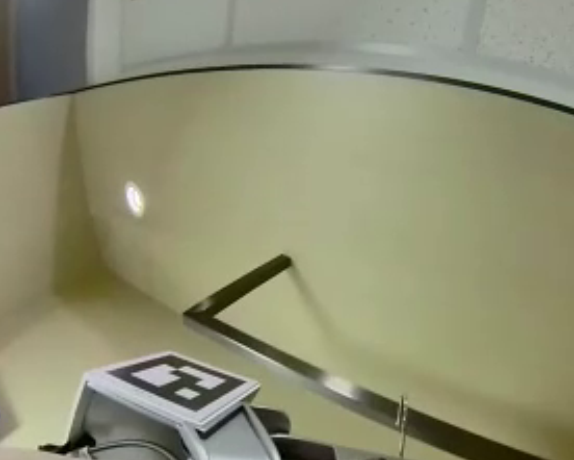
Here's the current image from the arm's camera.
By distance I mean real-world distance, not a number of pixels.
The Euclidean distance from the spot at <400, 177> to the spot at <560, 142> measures 18.9 centimeters.
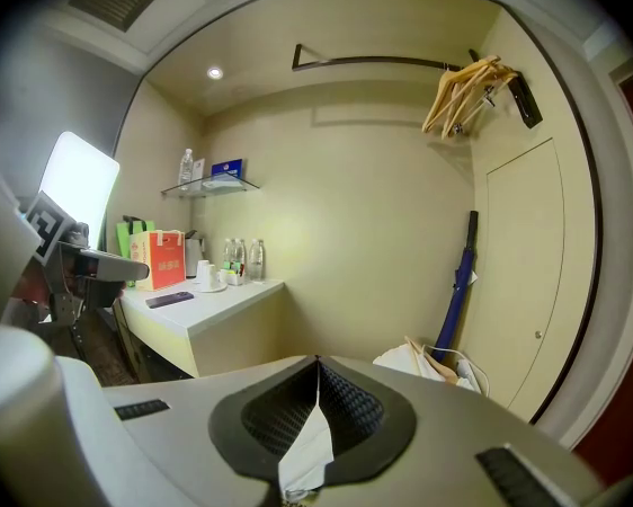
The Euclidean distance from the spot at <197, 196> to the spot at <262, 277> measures 69.5 centimeters.
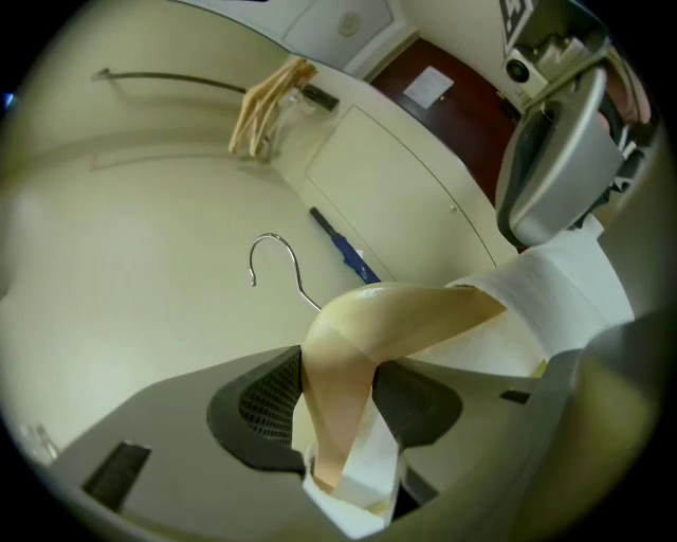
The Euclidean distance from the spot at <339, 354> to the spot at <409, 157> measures 61.7 centimeters.
